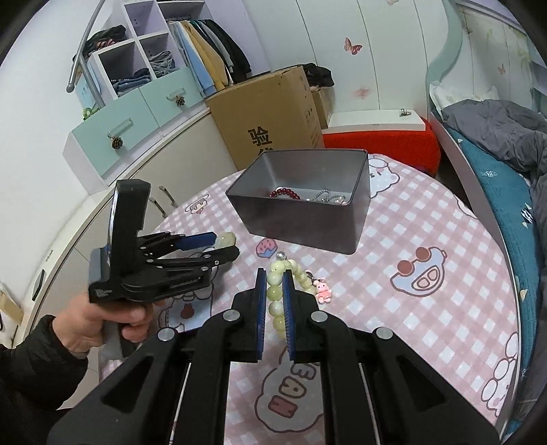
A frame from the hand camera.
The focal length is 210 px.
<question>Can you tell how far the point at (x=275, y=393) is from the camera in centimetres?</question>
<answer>I'd estimate 13.0 cm.</answer>
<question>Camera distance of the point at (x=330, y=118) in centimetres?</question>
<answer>128.3 cm or so.</answer>
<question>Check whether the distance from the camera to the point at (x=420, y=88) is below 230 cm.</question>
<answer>yes</answer>
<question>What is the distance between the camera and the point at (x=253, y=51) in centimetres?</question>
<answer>About 110.3 cm.</answer>
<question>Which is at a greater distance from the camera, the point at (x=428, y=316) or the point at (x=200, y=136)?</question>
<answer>The point at (x=200, y=136) is the more distant one.</answer>
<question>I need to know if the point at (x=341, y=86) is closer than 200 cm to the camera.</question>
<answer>yes</answer>
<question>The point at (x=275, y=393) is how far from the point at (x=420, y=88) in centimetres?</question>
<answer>It's about 166.6 cm.</answer>
